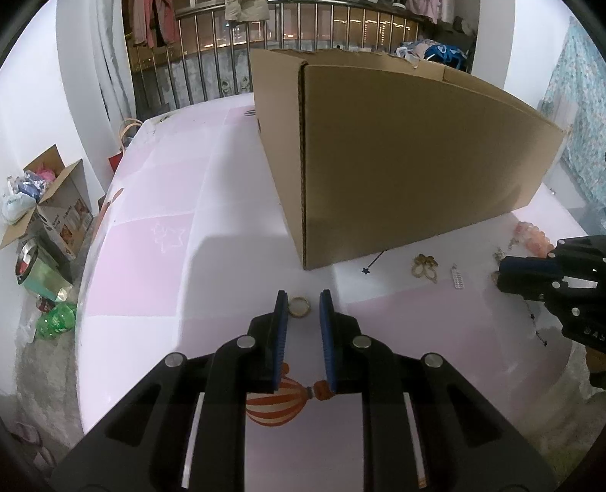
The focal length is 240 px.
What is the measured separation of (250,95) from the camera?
1.382ft

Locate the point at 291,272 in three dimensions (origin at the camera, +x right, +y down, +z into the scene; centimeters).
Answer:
(-0.7, 1.6, 14.4)

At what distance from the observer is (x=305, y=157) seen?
84 millimetres

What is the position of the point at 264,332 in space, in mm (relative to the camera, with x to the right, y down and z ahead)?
(-15, 33, 85)

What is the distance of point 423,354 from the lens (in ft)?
0.35

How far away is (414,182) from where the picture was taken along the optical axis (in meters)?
0.11

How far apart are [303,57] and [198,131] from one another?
18.9cm

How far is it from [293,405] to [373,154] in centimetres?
11.9

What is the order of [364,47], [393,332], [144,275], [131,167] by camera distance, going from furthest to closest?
1. [364,47]
2. [131,167]
3. [144,275]
4. [393,332]

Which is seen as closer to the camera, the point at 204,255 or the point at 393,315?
the point at 393,315

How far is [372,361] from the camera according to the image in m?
0.07

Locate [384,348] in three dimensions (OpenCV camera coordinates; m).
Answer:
(0.028, 0.036, 0.073)

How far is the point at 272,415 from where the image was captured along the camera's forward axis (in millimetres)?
91

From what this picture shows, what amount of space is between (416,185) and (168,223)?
0.604 feet

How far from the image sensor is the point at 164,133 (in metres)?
0.31

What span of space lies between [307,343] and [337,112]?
107 millimetres

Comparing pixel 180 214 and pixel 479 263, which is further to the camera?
pixel 180 214

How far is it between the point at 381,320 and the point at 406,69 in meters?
0.33

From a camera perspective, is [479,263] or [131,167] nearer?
[479,263]

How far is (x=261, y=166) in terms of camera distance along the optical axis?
222 mm

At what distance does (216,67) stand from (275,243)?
225.7 centimetres

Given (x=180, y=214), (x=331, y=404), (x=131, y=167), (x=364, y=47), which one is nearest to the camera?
(x=331, y=404)

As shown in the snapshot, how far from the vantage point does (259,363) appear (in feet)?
0.23
